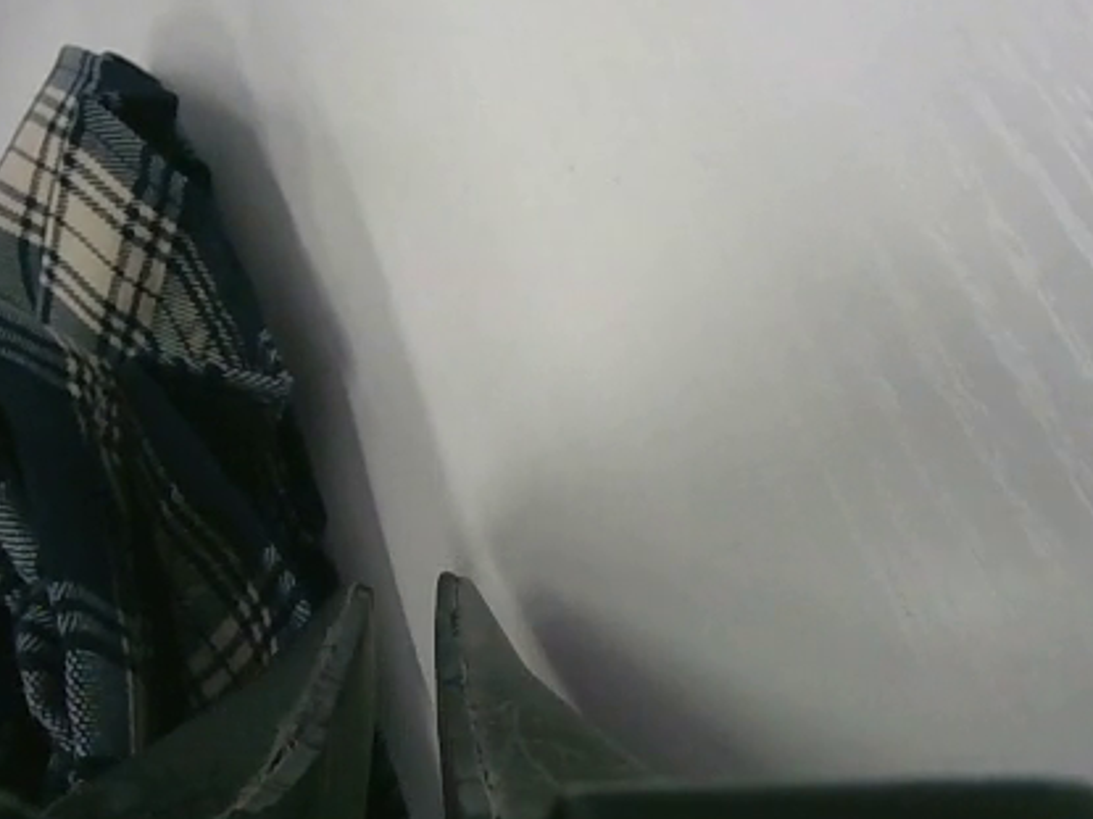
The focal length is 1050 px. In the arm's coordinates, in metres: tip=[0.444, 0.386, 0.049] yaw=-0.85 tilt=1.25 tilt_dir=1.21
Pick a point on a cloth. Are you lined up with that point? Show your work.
Cloth: pixel (59, 470)
Where the gripper would land if it went straight down: (507, 598)
Gap right in the picture ≈ -0.055 m
Gap up in the picture ≈ 0.022 m
Picture right, in the arm's axes = (cos(yaw), sin(yaw)) = (cos(-0.85), sin(-0.85)) = (0.660, -0.751)
Picture up, in the arm's axes = (-sin(yaw), cos(yaw)) = (0.751, 0.660)
Move = gap right * picture right + gap up * picture up = -0.055 * (0.660, -0.751) + 0.022 * (0.751, 0.660) = (-0.020, 0.056) m
Target = tip + move = (0.444, 0.386) + (-0.020, 0.056) = (0.424, 0.442) m
Distance to move = sqrt((-0.020)^2 + 0.056^2) = 0.059 m
Lined up (within 0.02 m)? 0.059 >= 0.02, so no
